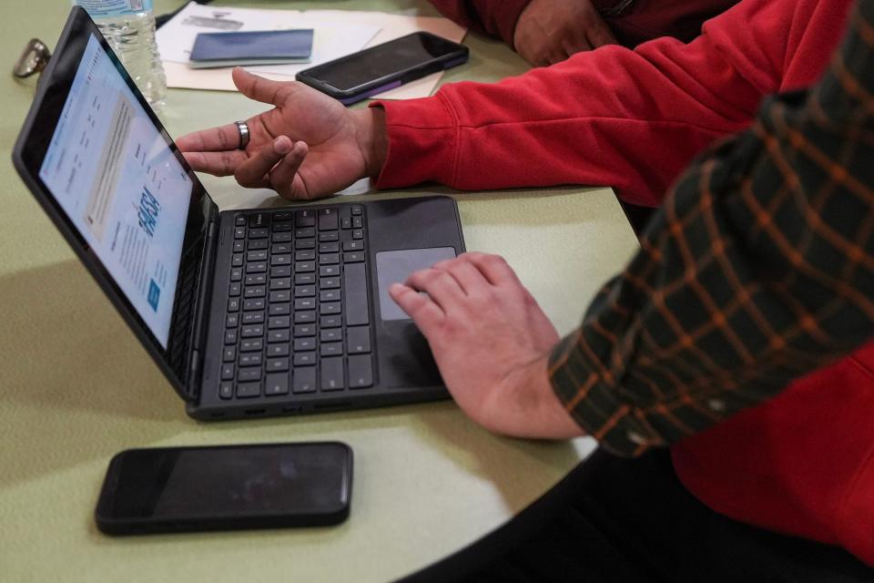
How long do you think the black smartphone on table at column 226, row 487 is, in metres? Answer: 0.152
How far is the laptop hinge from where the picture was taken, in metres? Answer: 0.895
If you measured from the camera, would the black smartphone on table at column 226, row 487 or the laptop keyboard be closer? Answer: black smartphone on table
